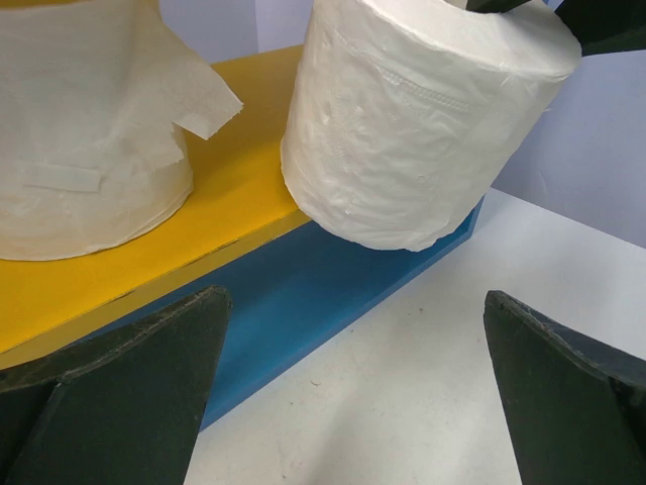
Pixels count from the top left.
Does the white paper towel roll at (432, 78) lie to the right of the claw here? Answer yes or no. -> yes
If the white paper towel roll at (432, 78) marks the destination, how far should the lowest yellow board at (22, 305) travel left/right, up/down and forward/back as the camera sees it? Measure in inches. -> 6.2 in to the right, 3.0 in up, 1.2 in back
